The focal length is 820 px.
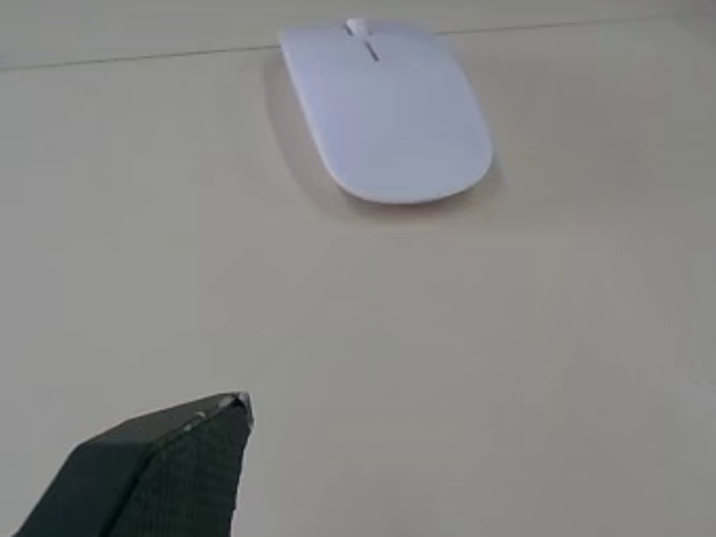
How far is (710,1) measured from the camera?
421mm

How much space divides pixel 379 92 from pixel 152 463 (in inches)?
9.45

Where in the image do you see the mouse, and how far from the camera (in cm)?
[384,109], 29.3 cm

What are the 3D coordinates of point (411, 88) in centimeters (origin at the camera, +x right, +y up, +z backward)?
(2.0, 6.4, -30.1)

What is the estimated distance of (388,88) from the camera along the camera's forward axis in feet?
0.98

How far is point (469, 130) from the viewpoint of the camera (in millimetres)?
289

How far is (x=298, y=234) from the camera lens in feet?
0.88

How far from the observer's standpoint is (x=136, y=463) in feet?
0.24

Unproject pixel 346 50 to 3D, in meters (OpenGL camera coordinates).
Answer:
(-0.003, 0.080, -0.315)

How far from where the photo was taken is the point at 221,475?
0.09 m

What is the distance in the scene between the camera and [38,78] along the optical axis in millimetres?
348

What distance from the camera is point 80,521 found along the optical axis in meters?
0.07

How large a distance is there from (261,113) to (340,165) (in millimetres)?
61
